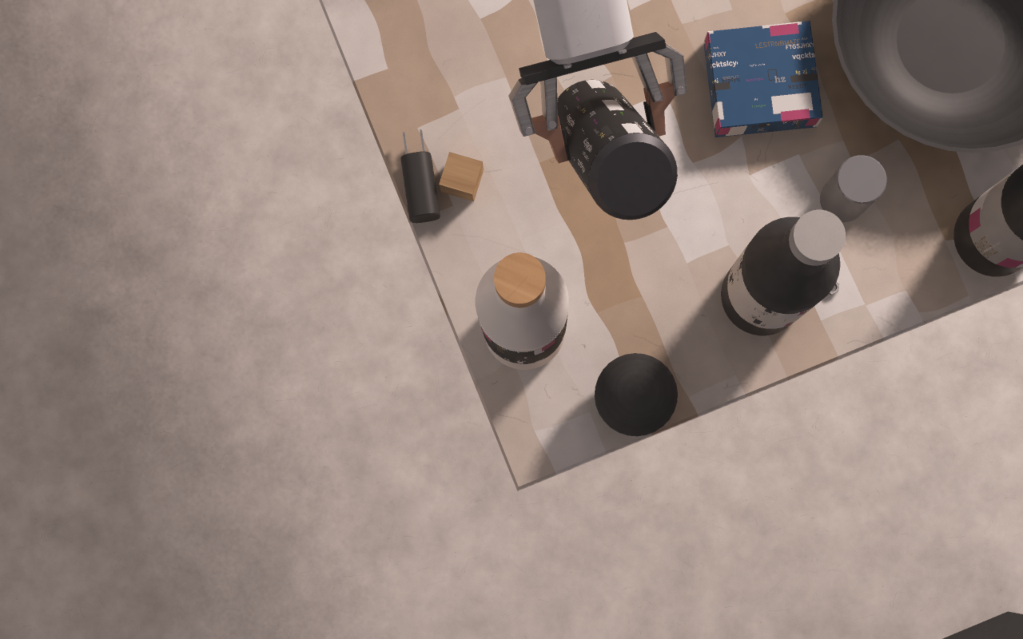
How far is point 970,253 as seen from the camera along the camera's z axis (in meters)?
1.07

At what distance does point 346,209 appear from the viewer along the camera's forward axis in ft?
6.51

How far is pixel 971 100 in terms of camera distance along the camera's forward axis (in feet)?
3.63

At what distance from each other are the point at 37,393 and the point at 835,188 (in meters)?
1.26

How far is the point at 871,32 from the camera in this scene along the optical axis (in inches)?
43.74

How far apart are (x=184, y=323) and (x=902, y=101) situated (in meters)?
1.14

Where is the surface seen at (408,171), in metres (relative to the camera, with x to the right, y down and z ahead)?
(-0.074, -0.107, 1.088)

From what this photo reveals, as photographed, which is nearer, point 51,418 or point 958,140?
point 958,140

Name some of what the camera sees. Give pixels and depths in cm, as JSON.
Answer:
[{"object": "ball", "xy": [635, 394], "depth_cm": 103.0}, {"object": "can", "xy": [615, 151], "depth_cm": 86.3}]

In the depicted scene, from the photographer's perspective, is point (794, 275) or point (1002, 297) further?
point (1002, 297)

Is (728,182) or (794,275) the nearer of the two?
(794,275)

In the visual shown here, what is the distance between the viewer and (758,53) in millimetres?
1093

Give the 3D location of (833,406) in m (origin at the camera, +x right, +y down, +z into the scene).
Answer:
(0.415, 0.113, 1.936)

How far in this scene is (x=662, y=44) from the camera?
2.958 feet

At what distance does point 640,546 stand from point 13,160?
0.97 metres

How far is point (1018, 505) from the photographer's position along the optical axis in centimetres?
191.5

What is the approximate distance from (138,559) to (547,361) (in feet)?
3.36

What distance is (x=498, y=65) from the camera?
1124mm
